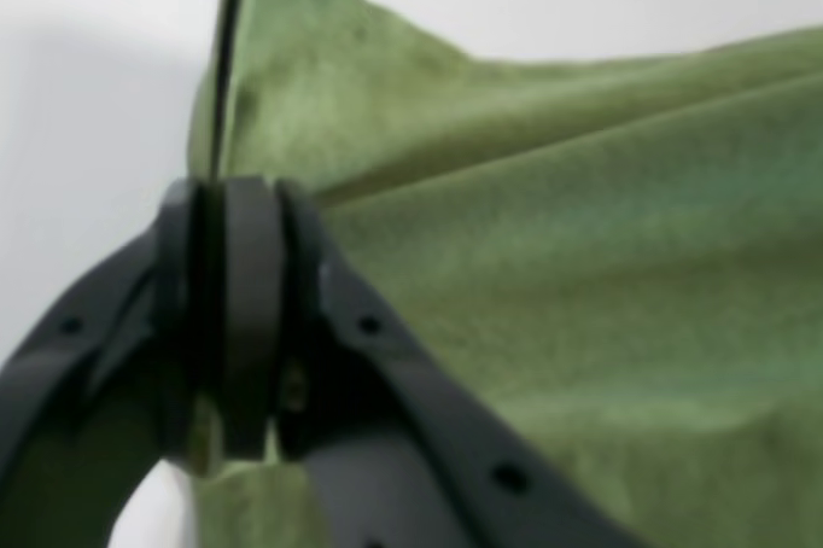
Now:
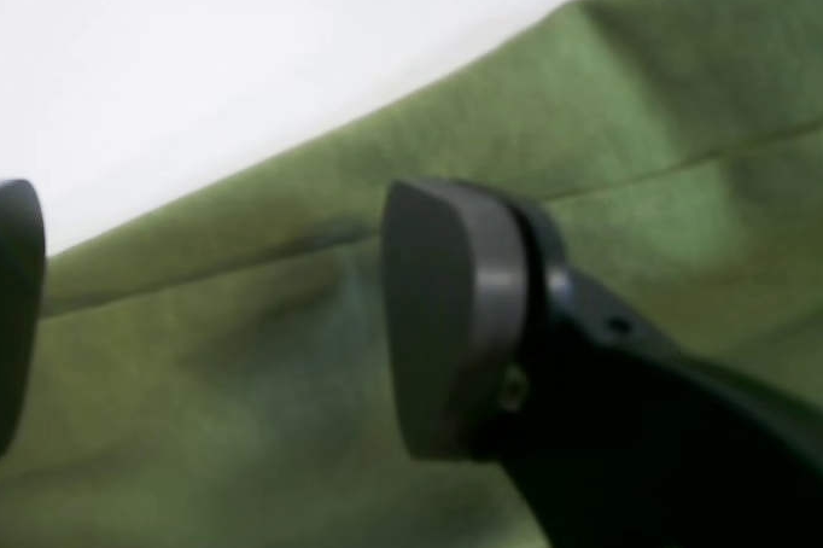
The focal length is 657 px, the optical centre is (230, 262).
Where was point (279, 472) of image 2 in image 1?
out of view
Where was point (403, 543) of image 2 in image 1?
out of view
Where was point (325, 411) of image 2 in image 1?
out of view
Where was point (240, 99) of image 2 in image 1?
out of view
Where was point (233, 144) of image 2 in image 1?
out of view
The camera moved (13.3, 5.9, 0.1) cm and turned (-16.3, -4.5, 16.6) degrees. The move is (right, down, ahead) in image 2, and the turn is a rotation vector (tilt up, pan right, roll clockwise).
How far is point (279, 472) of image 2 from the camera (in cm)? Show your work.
Same point in image 1: out of view, so can't triangulate
Estimated depth ≈ 13.0 cm
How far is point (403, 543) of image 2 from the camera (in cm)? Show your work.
Same point in image 1: out of view, so can't triangulate
Estimated depth ≈ 12.5 cm
